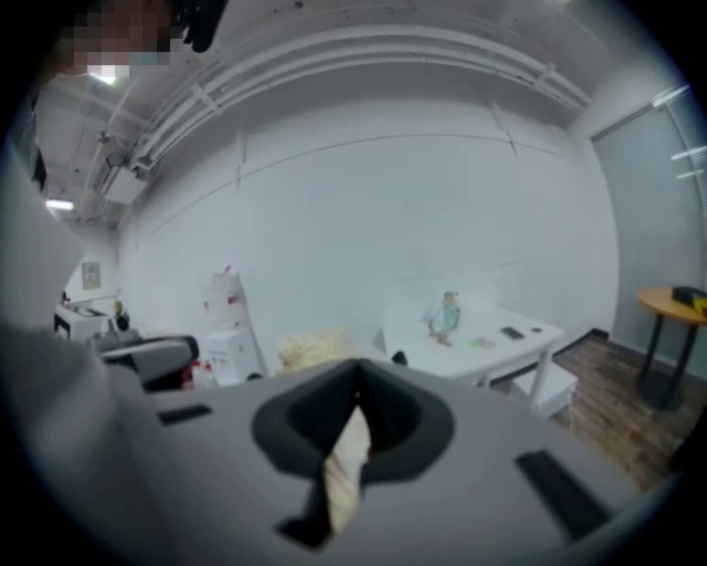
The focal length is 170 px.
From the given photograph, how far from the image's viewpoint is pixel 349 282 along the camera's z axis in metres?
1.15

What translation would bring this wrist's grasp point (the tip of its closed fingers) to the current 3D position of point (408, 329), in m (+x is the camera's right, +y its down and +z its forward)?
(0.321, 0.274, 0.890)

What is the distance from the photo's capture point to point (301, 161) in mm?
1122

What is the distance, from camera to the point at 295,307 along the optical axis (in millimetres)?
1207

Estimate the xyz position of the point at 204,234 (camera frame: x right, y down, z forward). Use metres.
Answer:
(-1.487, -0.418, 1.248)

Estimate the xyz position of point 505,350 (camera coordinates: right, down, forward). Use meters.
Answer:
(0.648, 0.322, 0.555)

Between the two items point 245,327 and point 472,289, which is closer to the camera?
point 472,289

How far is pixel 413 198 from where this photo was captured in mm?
1073

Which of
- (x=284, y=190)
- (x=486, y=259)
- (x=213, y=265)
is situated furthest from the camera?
(x=213, y=265)

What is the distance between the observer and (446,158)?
3.357ft

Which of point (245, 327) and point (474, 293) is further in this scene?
point (245, 327)

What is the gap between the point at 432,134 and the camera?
1.01 meters

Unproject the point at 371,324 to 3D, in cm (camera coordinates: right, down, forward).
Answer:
(9.6, 33.1, 115.6)

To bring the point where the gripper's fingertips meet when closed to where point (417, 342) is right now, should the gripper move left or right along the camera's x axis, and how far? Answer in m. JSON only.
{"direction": "right", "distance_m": 0.322}

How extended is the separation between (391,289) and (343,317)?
402 millimetres

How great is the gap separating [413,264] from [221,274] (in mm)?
1462

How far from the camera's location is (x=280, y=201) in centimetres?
115.8

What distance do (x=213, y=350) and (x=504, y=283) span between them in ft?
7.65

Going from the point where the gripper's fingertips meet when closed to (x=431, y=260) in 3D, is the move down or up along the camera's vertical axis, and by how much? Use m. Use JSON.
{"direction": "up", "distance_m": 0.175}

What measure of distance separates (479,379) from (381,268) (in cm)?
126.8

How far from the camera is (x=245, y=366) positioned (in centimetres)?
113.1

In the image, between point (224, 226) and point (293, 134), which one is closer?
point (293, 134)

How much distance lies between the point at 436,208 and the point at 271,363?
1822 millimetres

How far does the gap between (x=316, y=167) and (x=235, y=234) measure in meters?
0.88

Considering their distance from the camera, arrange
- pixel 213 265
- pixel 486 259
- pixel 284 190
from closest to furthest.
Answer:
pixel 486 259, pixel 284 190, pixel 213 265

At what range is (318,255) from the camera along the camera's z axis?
3.807 ft

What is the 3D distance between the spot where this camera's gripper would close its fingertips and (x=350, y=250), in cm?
105.9
